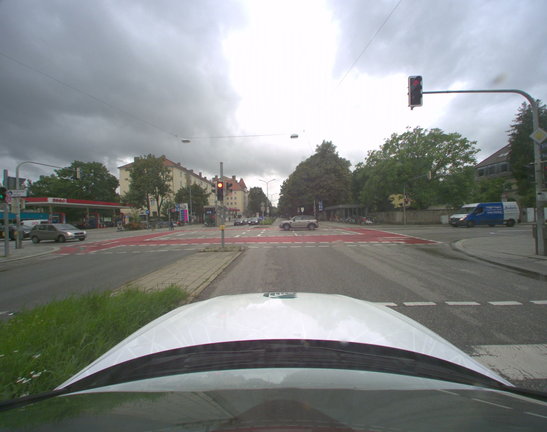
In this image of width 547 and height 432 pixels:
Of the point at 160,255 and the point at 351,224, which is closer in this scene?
the point at 160,255

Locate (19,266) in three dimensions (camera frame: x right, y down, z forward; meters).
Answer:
(-9.83, 1.96, 7.82)

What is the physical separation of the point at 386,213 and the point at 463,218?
1003 centimetres

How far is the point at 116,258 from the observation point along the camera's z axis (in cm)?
877

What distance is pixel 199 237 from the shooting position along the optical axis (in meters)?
16.7

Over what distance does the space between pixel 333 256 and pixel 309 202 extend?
38.9 metres

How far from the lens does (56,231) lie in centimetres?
1634

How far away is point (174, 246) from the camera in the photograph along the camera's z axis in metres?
11.8

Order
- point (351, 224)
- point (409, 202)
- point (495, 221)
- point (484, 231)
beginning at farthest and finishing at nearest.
1. point (351, 224)
2. point (409, 202)
3. point (495, 221)
4. point (484, 231)

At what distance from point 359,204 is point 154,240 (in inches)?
1192

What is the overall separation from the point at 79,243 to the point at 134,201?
885 inches

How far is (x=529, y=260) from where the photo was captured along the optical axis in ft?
20.4

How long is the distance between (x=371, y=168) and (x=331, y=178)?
17.4 m

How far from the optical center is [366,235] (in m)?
14.9

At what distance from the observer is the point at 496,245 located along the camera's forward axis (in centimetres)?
901

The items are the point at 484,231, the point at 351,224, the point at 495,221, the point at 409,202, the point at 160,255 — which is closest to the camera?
the point at 160,255

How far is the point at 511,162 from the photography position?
3142 cm

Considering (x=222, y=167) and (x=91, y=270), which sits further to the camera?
(x=222, y=167)

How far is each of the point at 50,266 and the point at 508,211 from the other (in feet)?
110

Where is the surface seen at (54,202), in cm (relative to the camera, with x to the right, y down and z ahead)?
(-3701, -202, 3399)

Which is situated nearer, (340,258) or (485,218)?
(340,258)

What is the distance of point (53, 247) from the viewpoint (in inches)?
508

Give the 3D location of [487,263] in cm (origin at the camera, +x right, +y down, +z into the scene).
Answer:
(630, 145, 613)
